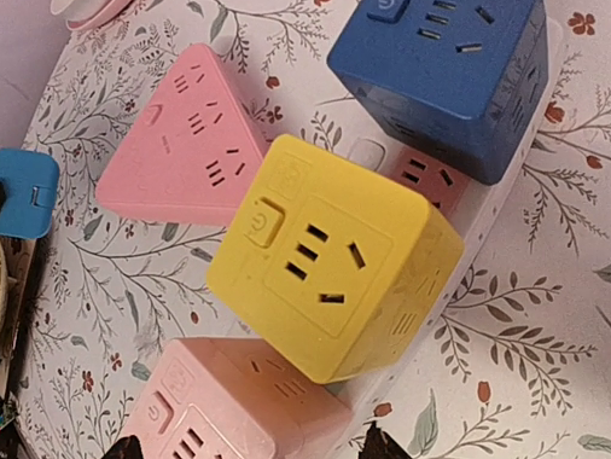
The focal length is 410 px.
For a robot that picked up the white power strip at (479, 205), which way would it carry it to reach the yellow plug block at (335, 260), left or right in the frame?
left
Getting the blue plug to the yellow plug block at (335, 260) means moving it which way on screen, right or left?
left
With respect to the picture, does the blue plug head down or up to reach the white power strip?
down
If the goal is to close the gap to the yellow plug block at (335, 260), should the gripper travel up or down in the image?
up
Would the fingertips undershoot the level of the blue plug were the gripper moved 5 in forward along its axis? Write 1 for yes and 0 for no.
0
